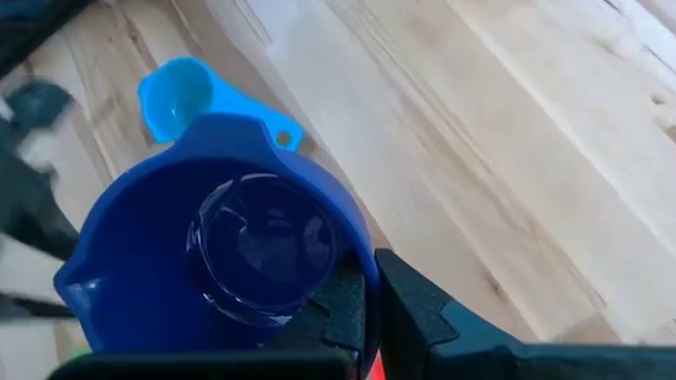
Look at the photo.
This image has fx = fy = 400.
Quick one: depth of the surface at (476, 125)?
0.278 m

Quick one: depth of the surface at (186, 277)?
0.130 m

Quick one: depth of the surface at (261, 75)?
0.331 m

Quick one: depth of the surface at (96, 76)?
0.380 m

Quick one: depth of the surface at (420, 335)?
0.063 m

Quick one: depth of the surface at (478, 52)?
0.287 m

